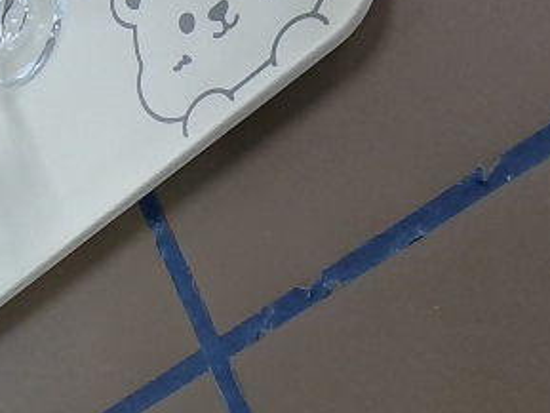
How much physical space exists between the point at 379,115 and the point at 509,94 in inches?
1.94

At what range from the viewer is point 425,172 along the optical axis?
325 mm

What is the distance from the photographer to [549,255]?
29.7cm

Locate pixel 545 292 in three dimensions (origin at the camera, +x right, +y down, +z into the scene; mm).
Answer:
(91, 29, 296)

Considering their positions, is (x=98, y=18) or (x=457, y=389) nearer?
(x=457, y=389)

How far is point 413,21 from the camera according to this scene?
13.23 inches

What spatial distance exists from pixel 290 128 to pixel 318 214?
0.124 feet

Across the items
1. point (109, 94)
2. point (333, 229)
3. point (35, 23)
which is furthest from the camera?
point (35, 23)

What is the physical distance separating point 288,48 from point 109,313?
0.461 feet

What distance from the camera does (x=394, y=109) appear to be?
33.4cm

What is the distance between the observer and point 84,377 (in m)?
0.395

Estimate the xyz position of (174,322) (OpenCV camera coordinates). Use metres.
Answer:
(-0.043, 0.050, 0.374)

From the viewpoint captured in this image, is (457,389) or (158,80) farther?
(158,80)

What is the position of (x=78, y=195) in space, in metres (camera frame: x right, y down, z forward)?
(-0.091, -0.005, 0.409)

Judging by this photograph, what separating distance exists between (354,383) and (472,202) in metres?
0.080

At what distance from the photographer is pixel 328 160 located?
0.346m

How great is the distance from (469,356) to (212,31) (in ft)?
0.577

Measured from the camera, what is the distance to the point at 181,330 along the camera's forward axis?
371 mm

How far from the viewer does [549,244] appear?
29.8 cm

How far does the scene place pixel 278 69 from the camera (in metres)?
0.359

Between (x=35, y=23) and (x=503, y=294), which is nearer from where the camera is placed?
(x=503, y=294)

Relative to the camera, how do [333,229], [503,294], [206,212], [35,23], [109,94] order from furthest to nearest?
[35,23]
[109,94]
[206,212]
[333,229]
[503,294]
